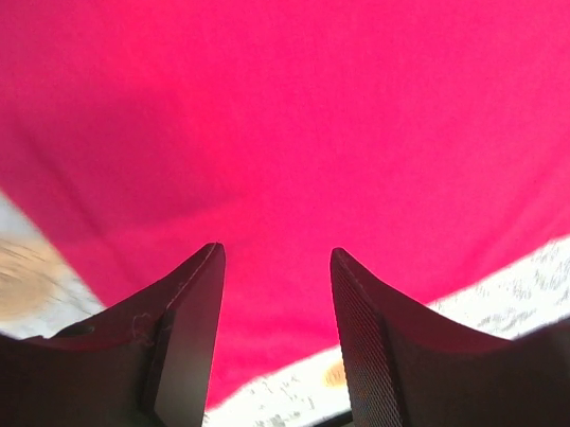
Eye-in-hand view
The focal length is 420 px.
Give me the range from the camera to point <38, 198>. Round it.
15 cm.

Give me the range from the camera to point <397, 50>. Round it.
16 cm.

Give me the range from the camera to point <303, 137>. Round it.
17 cm.

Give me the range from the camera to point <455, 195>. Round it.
22 cm.

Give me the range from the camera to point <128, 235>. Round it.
17 cm.

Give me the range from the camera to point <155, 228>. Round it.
17 cm.

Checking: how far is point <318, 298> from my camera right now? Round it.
23 cm.

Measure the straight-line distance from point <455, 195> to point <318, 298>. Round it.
9 cm.

